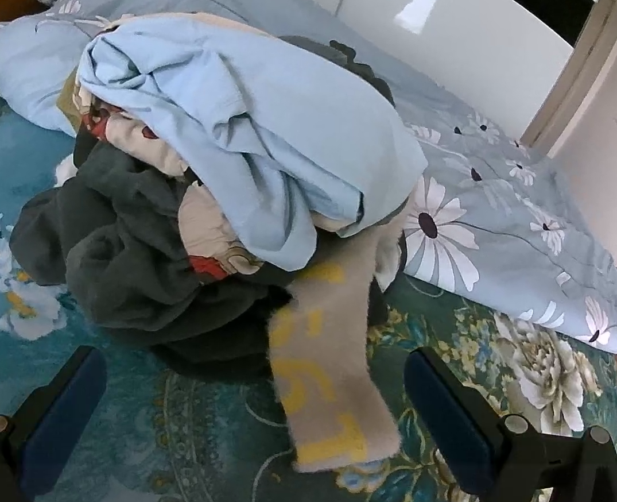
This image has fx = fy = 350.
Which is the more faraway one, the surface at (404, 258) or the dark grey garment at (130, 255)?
surface at (404, 258)
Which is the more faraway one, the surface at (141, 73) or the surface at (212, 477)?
surface at (212, 477)
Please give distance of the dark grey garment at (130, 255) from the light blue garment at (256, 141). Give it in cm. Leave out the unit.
11.4
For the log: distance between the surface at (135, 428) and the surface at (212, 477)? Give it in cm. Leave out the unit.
7.8
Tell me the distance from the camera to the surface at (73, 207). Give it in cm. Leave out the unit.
24.2
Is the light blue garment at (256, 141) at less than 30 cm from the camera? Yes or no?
Yes
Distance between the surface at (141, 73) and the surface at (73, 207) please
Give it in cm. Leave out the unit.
12.5
